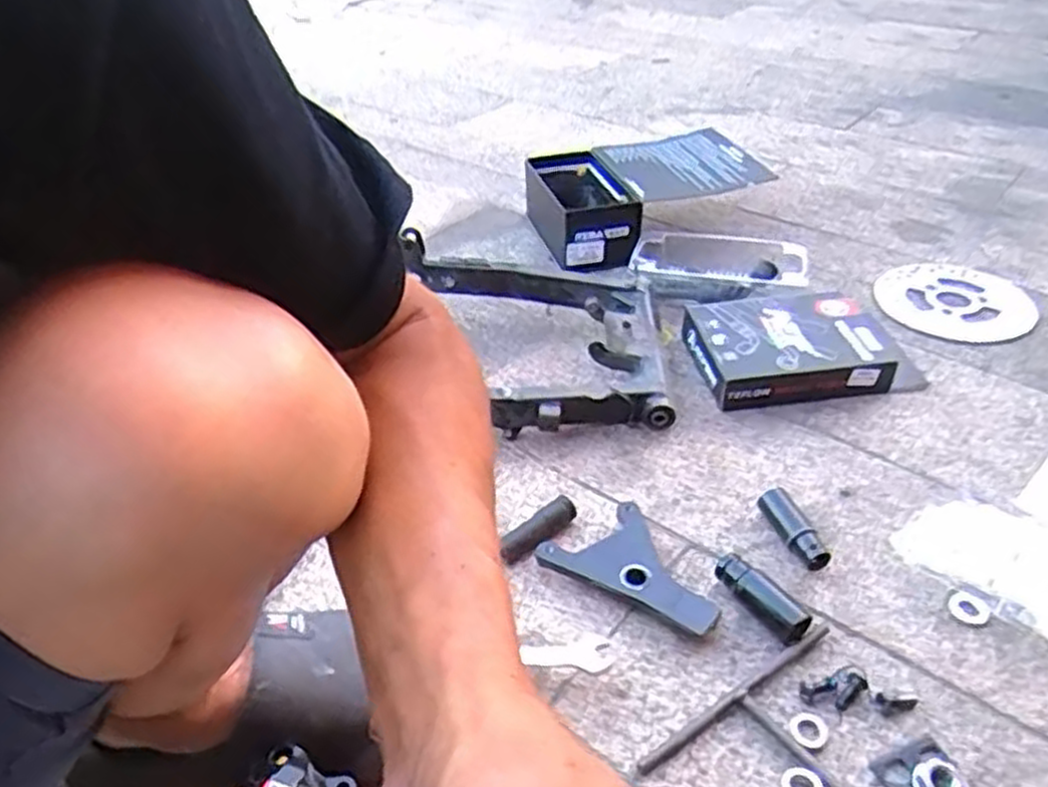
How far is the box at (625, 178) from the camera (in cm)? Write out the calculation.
Edge pixels: (529, 219), (776, 178)
Physical size ≈ 34.7 cm
Size in pixels = √((776 - 529)² + (219 - 178)²) = 250 px
Focal length ≈ 790 px
Depth = focal length · physical size / size in pixels = 790 · 34.7 / 250 = 109.7 cm
